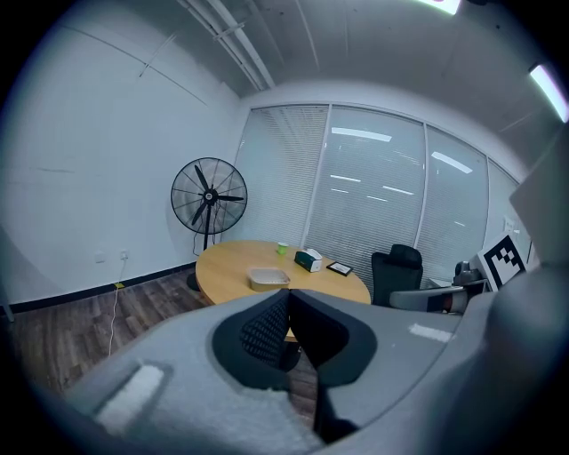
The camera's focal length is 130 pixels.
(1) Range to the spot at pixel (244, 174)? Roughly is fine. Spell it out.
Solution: one hundred fifty-three centimetres
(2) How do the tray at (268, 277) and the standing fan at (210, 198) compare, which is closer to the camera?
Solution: the tray
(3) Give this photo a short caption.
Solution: Gripper facing a table in an office
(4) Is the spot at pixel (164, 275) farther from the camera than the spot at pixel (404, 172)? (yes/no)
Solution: yes
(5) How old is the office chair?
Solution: The photo can't show how old the chair is.
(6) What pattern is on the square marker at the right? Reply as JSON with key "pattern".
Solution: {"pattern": "black and white blocky squares"}
